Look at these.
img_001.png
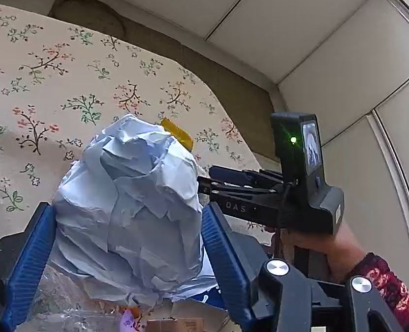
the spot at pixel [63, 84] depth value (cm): 32.3
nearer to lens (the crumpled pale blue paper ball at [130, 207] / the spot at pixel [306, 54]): crumpled pale blue paper ball at [130, 207]
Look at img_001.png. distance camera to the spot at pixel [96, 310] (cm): 21.8
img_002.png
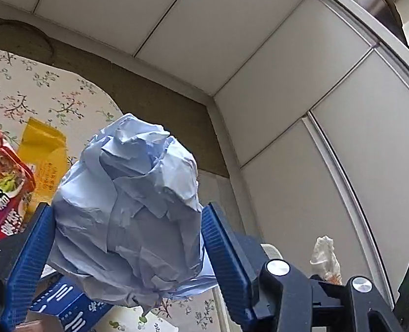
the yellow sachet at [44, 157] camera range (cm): 33.1
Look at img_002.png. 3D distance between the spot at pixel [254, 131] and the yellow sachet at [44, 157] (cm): 84.0
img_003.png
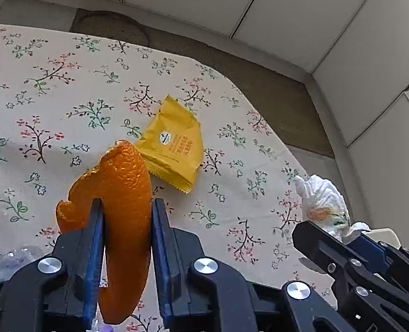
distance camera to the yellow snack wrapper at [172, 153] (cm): 33.3
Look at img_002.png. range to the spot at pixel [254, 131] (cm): 107.5
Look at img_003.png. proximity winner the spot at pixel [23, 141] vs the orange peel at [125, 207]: orange peel at [125, 207]
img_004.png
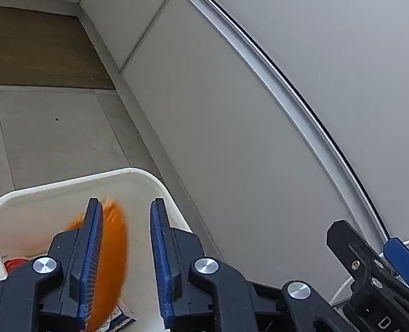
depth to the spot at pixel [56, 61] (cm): 75.6
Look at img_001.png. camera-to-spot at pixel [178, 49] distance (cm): 104.1
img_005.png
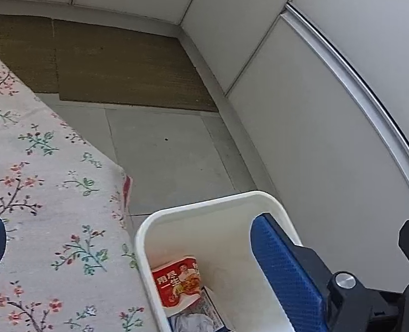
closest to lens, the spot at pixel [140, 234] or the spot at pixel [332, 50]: spot at pixel [140, 234]
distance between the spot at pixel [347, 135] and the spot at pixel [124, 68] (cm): 64.0
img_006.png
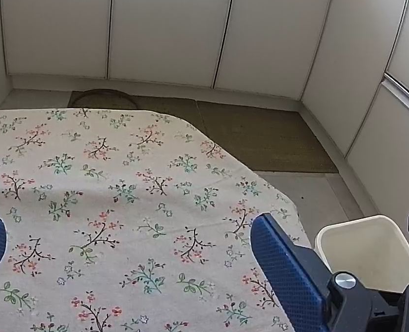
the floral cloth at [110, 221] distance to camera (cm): 37.4
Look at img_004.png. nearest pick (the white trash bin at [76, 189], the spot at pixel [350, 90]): white trash bin at [76, 189]
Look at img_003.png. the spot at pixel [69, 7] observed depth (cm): 84.1
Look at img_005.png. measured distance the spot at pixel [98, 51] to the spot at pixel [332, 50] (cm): 66.2
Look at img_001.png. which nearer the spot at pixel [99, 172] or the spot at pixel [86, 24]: spot at pixel [99, 172]
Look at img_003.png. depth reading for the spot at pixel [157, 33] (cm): 95.8
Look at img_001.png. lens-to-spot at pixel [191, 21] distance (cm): 96.0
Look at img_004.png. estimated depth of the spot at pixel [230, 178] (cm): 58.9
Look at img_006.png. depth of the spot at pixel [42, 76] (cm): 98.1
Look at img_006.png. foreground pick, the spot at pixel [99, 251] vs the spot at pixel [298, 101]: spot at pixel [99, 251]
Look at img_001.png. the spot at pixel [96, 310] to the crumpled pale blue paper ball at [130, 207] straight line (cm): 16.3
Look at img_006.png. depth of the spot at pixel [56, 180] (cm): 38.4
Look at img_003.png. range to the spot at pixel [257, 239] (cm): 35.4
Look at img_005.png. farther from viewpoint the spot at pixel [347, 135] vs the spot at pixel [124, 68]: spot at pixel [124, 68]
